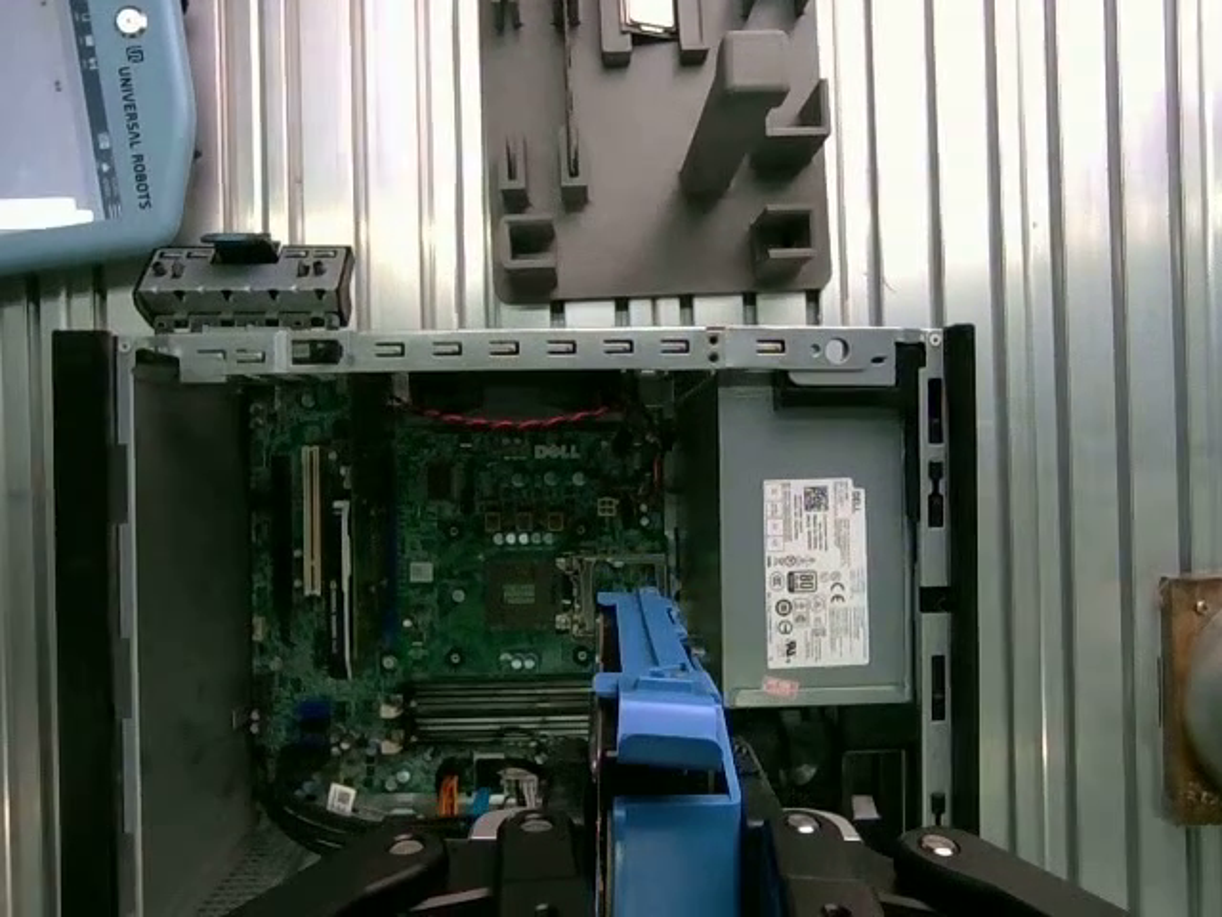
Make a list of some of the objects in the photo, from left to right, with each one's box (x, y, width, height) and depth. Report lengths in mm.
1. black plastic part: [52, 331, 70, 586], 286 mm
2. grey power supply unit: [53, 327, 923, 588], 311 mm
3. black plastic part: [200, 233, 79, 33], 326 mm
4. black plastic part: [233, 818, 214, 99], 98 mm
5. green motherboard: [248, 380, 422, 434], 445 mm
6. black plastic part: [496, 134, 33, 80], 440 mm
7. black plastic part: [496, 812, 98, 105], 95 mm
8. black plastic part: [498, 214, 60, 82], 437 mm
9. black plastic part: [558, 126, 32, 84], 432 mm
10. black plastic part: [598, 0, 34, 69], 447 mm
11. black plastic part: [676, 0, 34, 65], 448 mm
12. black plastic part: [680, 31, 109, 168], 321 mm
13. black plastic part: [750, 204, 65, 81], 448 mm
14. black plastic part: [752, 80, 79, 100], 439 mm
15. black plastic part: [943, 325, 37, 506], 300 mm
16. brown metal block: [1159, 575, 63, 250], 467 mm

